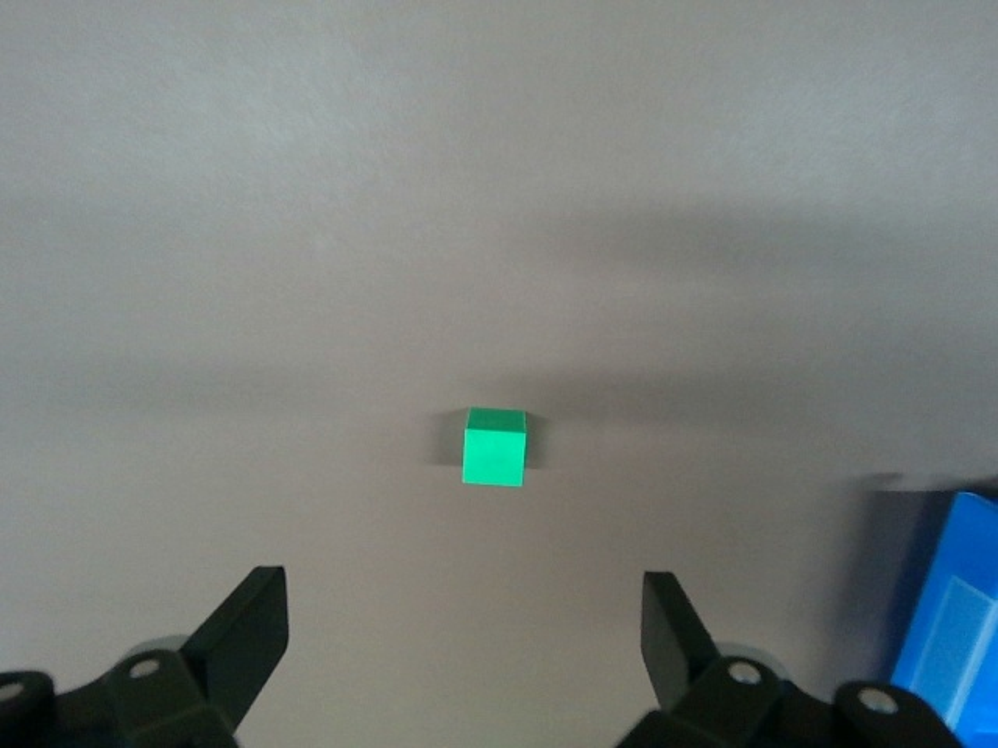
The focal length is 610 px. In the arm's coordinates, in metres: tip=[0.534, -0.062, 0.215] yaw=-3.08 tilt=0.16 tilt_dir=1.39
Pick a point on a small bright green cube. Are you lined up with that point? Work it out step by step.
Small bright green cube: pixel (493, 432)
Where the gripper would land: (497, 413)
Gap right in the image ~ -0.001 m
Gap up in the image ~ -0.007 m
Image right, in the arm's axes = (cos(yaw), sin(yaw)) = (cos(-3.08), sin(-3.08)) = (-0.998, -0.062)
Image up, in the arm's axes = (-sin(yaw), cos(yaw)) = (0.062, -0.998)
Move = gap right * image right + gap up * image up = -0.001 * (-0.998, -0.062) + (-0.007) * (0.062, -0.998) = (0.001, 0.007) m
Target = tip + move = (0.534, -0.062) + (0.001, 0.007) = (0.535, -0.055) m
Length of the move = sqrt(0.001**2 + 0.007**2) = 0.007 m
Lined up (within 0.02 m)? 0.007 < 0.02, so yes
